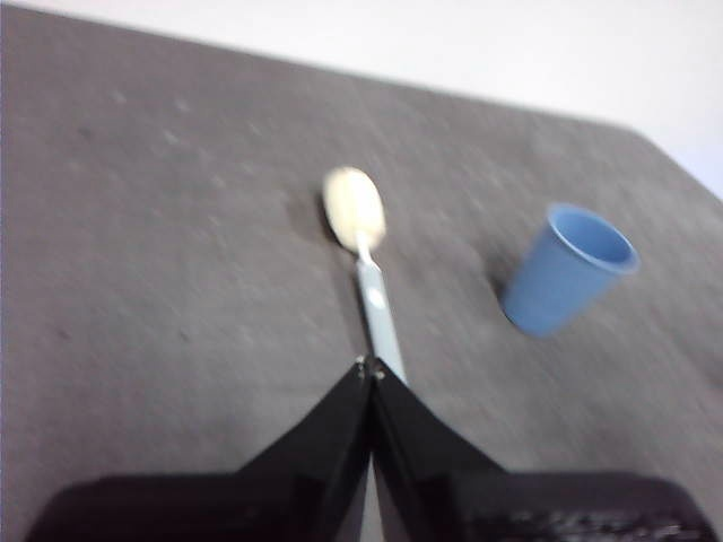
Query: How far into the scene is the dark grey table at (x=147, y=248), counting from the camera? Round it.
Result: I'd estimate 41 centimetres.
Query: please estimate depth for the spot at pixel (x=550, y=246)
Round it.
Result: Looks like 44 centimetres.
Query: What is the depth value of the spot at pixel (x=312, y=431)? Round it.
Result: 9 centimetres.
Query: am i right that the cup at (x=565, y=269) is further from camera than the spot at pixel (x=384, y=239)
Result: No
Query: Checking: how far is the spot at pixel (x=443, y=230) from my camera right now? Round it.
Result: I'd estimate 57 centimetres.
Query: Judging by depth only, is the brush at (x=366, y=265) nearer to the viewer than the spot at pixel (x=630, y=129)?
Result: Yes
